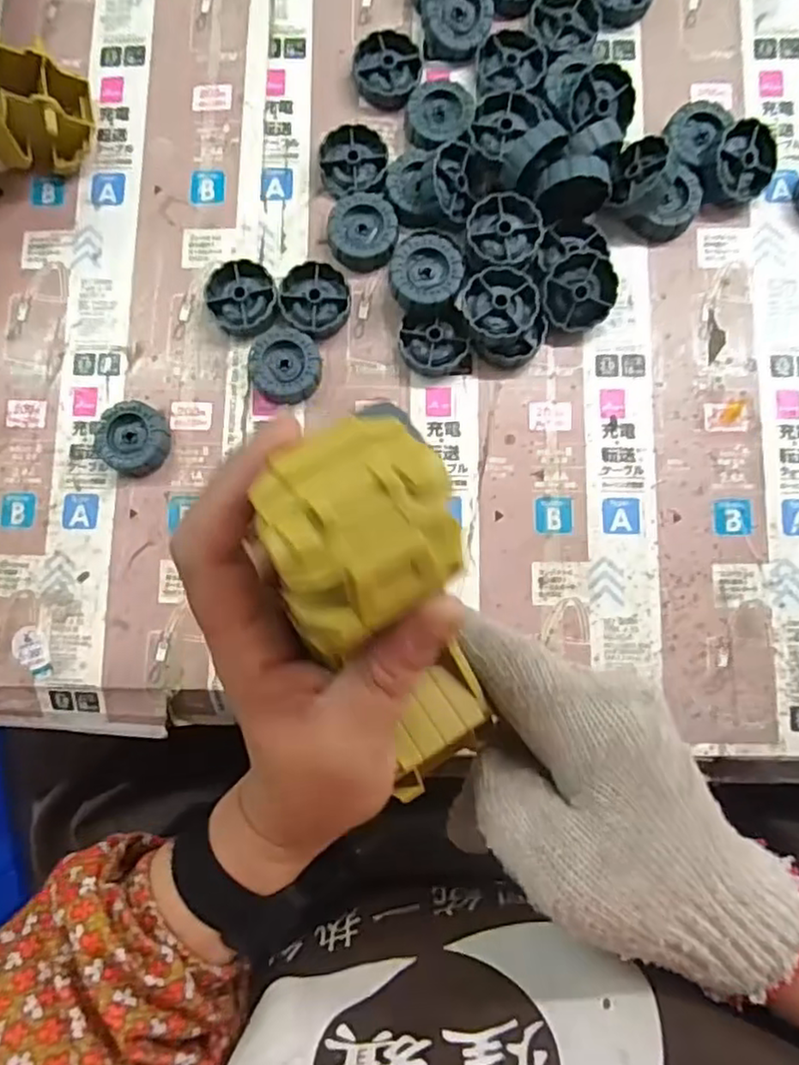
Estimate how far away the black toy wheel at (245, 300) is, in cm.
36.2
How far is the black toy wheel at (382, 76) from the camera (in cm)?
37.4
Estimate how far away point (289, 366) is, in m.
0.355
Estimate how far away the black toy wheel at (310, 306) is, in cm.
36.6
